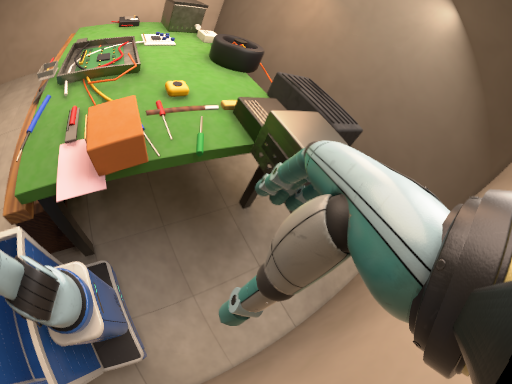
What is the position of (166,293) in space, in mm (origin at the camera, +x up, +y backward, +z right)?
(-594, -1078, -524)

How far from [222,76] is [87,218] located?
4.266 ft

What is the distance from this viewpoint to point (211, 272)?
1261 millimetres

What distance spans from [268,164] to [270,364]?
920mm

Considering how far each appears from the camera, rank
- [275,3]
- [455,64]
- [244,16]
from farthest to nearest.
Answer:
[244,16]
[275,3]
[455,64]

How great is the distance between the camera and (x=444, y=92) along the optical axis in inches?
35.49

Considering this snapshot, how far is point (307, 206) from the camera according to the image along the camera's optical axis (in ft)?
0.308

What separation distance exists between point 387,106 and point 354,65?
43.9 centimetres

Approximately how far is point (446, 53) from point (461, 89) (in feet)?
0.857

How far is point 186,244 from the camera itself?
130.8 centimetres

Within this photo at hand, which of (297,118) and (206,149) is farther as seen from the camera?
(206,149)

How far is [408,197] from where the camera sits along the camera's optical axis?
61 mm

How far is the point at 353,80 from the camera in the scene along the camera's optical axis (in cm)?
144.4

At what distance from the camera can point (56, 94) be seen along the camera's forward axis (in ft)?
2.158

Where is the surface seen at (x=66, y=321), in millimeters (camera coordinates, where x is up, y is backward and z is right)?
(-327, -314, -478)

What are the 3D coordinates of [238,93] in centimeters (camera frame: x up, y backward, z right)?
(57.2, -114.9, -10.2)

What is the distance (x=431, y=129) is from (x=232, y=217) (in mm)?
1573

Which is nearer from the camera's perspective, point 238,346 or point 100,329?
point 100,329

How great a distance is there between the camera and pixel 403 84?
1129 millimetres

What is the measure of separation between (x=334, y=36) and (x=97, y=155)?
6.314 feet

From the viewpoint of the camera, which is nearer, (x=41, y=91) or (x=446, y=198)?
(x=41, y=91)

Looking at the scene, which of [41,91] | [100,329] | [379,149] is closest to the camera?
[100,329]

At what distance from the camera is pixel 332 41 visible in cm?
145.7
